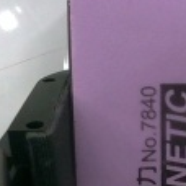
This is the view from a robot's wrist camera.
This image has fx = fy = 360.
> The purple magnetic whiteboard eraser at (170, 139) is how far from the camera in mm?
98 mm
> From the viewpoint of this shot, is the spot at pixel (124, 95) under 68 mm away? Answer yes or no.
No
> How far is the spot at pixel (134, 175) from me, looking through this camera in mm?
99 mm
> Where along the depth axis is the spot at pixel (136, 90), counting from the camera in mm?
100 mm
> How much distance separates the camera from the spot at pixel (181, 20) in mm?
99 mm
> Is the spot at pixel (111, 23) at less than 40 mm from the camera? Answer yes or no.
No
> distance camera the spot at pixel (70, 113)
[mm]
103 mm
